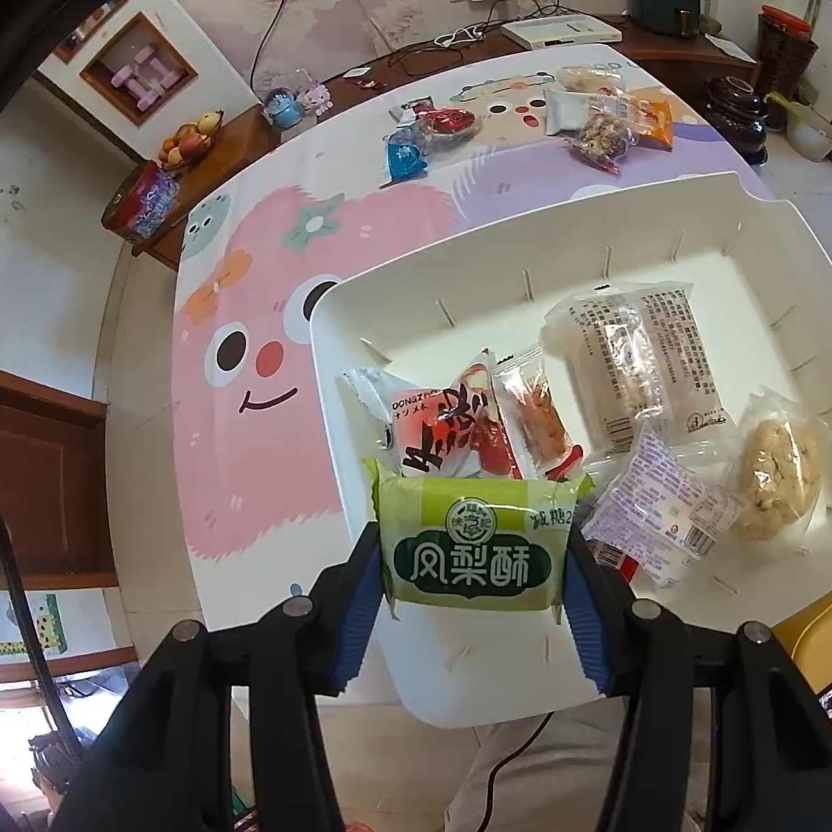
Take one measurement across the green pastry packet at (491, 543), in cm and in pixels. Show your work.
True size ≈ 5.2 cm
Edge pixels: (380, 535), (565, 549)
Size in pixels = sqrt((565 - 380)^2 + (549 - 535)^2) = 186 px
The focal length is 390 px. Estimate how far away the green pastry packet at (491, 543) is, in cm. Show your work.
Depth = focal length * true size / size in pixels = 390 * 5.2 / 186 = 10.9 cm
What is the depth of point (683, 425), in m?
0.197
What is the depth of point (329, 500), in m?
0.279
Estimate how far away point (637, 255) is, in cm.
23.8
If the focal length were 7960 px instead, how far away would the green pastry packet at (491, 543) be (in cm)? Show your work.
Depth = focal length * true size / size in pixels = 7960 * 5.2 / 186 = 222.5 cm
